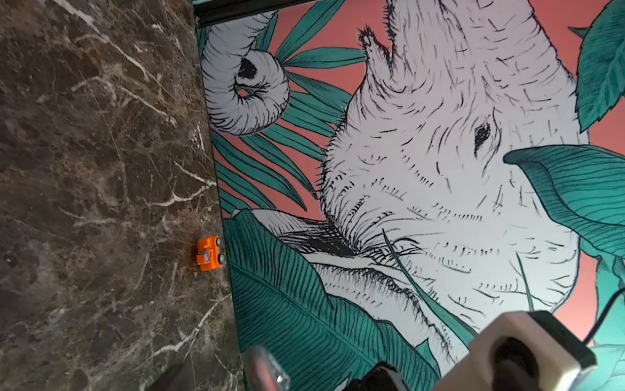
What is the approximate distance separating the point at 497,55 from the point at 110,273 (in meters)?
0.66

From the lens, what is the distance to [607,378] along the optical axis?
20.86 inches

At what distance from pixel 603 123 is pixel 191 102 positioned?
693 millimetres

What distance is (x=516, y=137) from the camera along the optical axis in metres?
0.56

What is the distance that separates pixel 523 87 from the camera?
0.56 m

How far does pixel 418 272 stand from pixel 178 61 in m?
0.52

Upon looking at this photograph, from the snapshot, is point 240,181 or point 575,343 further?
point 240,181

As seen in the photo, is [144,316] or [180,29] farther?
[180,29]

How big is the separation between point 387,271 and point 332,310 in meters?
0.12

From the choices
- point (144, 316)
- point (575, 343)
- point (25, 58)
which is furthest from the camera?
point (144, 316)

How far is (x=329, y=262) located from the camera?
628 mm

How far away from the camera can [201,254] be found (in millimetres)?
471

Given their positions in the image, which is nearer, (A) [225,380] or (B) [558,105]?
(A) [225,380]

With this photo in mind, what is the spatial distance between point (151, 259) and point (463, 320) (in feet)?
1.67

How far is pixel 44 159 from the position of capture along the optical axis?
289 millimetres

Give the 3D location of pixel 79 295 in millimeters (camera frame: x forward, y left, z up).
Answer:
(301, 197, -80)

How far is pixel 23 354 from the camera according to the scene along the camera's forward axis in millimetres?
252

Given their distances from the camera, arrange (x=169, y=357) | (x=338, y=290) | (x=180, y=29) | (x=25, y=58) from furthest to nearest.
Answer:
(x=338, y=290), (x=180, y=29), (x=169, y=357), (x=25, y=58)

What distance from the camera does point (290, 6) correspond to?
65.1 cm

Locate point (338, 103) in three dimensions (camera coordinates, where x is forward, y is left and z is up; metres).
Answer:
(0.630, -0.051, 0.164)

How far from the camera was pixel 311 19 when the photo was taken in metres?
0.64

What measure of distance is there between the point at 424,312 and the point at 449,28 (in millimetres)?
490

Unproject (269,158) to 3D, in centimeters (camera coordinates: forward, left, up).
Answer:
(65.3, 8.1, 6.8)
